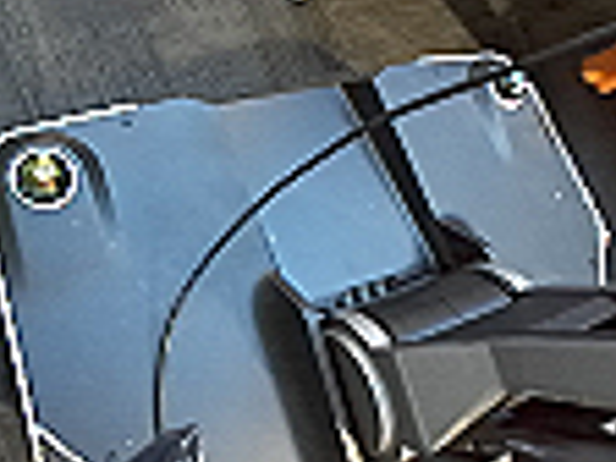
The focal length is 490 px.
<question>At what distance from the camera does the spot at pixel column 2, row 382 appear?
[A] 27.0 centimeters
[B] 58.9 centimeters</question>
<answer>B</answer>
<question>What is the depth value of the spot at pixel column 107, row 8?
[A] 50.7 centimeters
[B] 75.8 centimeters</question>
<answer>B</answer>
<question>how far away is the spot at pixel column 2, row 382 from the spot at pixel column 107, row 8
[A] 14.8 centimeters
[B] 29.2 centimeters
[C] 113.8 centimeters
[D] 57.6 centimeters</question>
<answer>D</answer>
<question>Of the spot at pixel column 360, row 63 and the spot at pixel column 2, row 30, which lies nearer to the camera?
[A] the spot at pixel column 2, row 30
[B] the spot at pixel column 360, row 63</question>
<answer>A</answer>
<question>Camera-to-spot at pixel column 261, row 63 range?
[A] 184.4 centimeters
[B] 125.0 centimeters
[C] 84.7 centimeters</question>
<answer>C</answer>
